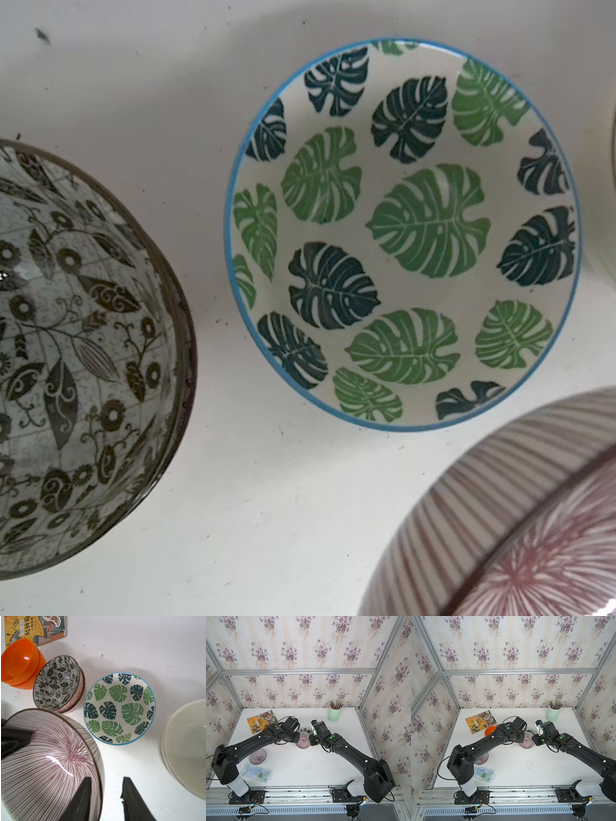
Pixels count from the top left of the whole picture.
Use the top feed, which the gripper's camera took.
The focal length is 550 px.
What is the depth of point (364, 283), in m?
0.225
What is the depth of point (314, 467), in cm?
24.2
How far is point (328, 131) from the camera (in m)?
0.202
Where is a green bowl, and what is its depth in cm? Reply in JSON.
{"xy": [400, 232], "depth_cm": 22.8}
